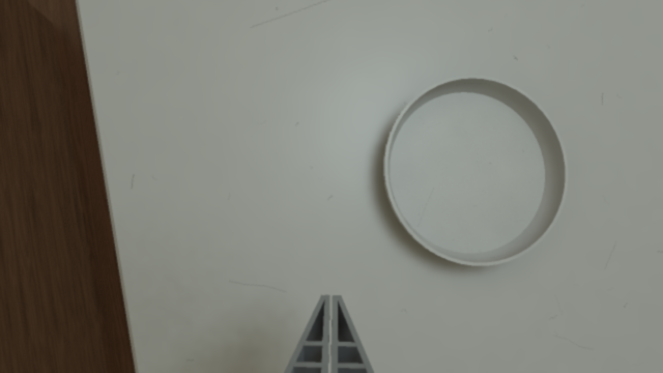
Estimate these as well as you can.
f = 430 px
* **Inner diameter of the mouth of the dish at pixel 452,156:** 87 mm
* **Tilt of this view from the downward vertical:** 8°
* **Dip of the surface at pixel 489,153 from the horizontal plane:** 0°
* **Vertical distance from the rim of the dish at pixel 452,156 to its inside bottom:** 10 mm
